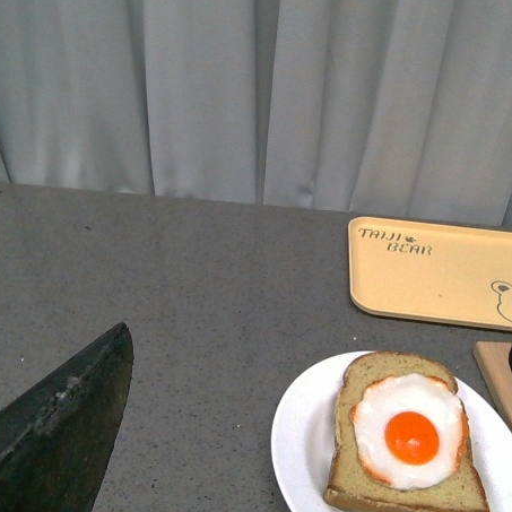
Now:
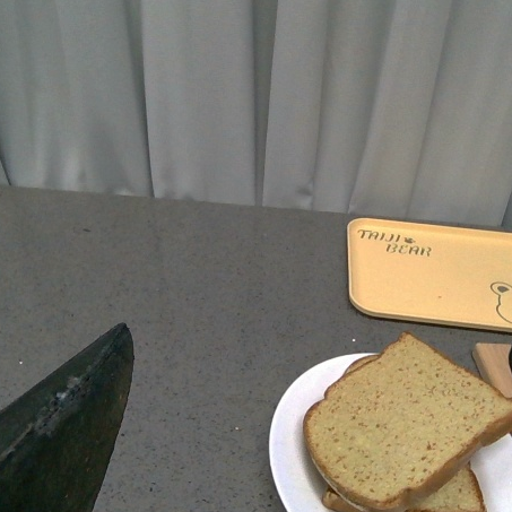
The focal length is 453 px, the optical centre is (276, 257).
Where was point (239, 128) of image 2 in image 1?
[240, 126]
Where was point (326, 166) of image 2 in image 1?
[327, 165]
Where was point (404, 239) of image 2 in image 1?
[404, 237]
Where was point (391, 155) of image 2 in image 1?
[392, 154]
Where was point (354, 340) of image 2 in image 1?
[355, 339]
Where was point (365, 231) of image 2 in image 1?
[366, 229]
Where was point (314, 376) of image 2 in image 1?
[316, 374]
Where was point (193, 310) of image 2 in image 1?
[195, 307]
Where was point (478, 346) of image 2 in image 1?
[479, 344]
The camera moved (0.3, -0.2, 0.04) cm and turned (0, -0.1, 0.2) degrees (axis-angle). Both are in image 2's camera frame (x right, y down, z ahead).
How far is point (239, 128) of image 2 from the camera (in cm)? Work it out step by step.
In image 1: (240, 126)
Lens distortion: small
Corrected for the turn = (240, 126) rotated by (0, 0.1, -0.2) degrees = (240, 126)
Shift in y = 126 − 128 = -2 px, too small to triangulate
Estimated depth ≈ 68.4 cm
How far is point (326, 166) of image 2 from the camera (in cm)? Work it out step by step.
In image 1: (327, 165)
Lens distortion: small
Corrected for the turn = (327, 165) rotated by (0, 0.1, -0.2) degrees = (327, 165)
Shift in x = 327 − 326 = 1 px, too small to triangulate
Estimated depth ≈ 71.1 cm
